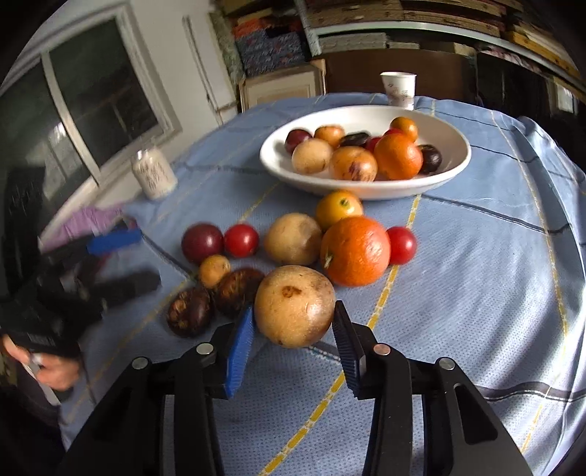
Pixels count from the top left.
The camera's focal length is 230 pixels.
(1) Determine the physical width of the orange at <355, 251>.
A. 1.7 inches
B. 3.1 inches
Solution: A
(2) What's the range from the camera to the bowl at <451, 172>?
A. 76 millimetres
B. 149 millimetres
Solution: B
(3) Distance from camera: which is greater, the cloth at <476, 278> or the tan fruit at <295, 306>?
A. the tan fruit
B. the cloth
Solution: B
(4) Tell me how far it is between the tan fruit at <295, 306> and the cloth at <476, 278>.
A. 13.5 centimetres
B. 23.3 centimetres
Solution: A
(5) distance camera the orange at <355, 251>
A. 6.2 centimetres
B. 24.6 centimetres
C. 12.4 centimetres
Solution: C
